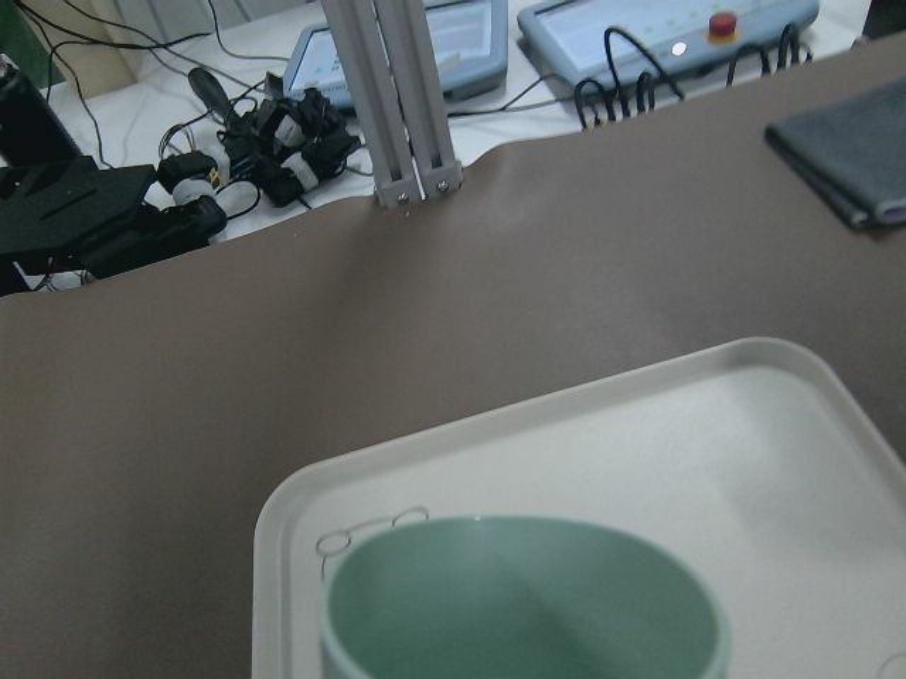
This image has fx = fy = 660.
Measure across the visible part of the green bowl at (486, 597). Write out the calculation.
Actual size ≈ 9.5 cm
Edges: (323, 597), (715, 597)
Apparent size = 715 − 323 = 392 px
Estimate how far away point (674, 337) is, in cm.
40.7
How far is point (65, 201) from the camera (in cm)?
60.2
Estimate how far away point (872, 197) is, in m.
0.427
